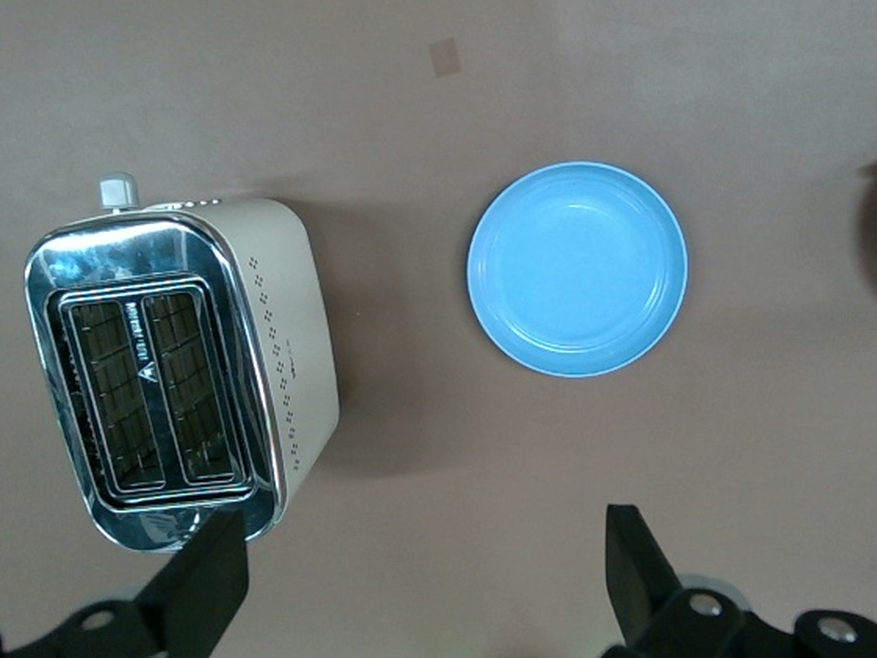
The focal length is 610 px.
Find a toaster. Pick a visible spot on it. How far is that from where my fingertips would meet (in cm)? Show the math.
Where the fingertips would meet: pixel (430, 518), depth ≈ 16.4 cm
Toaster: pixel (179, 325), depth ≈ 43.4 cm
Forward = object depth − fingertip depth = 43.4 − 16.4 = 27.0 cm
Right of the fingertips ≈ -19.7 cm
Down from the fingertips ≈ -3.6 cm
Distance = √(forward² + right² + down²) = √(27.0² + (-19.7)² + (-3.6)²) = 33.6 cm
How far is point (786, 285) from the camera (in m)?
0.570
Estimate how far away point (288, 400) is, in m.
0.459
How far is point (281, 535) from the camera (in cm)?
64.2
